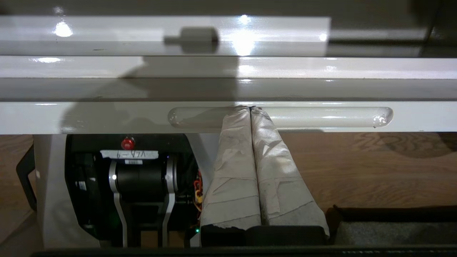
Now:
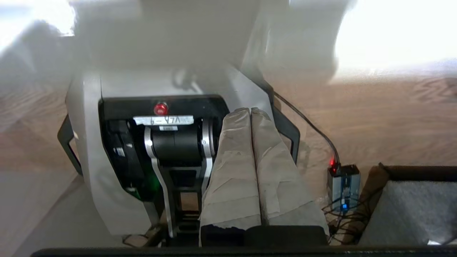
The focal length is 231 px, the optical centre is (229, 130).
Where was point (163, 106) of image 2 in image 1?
[130, 141]
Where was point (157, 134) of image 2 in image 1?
[122, 168]
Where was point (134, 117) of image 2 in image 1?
[101, 151]
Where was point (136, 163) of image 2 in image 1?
[97, 197]
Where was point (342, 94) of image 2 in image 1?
[297, 140]
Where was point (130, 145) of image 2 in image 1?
[94, 178]
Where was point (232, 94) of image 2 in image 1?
[194, 134]
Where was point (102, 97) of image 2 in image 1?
[72, 130]
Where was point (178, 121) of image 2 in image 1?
[143, 155]
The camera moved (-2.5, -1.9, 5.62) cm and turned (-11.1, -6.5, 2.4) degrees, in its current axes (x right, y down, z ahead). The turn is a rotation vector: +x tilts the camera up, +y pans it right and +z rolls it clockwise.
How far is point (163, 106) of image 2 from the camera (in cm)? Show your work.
Match in image 1: (130, 141)
Lens distortion: small
Corrected for the turn = (130, 141) rotated by (11.1, 6.5, -2.4) degrees = (159, 100)
Shift in y = 100 - 106 = -6 px, too small to triangulate
Depth ~ 45.7 cm
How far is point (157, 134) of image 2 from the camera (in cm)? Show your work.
Match in image 1: (122, 168)
Lens distortion: small
Corrected for the turn = (122, 168) rotated by (11.1, 6.5, -2.4) degrees = (154, 126)
Shift in y = 126 - 134 = -8 px, too small to triangulate
Depth ~ 56.7 cm
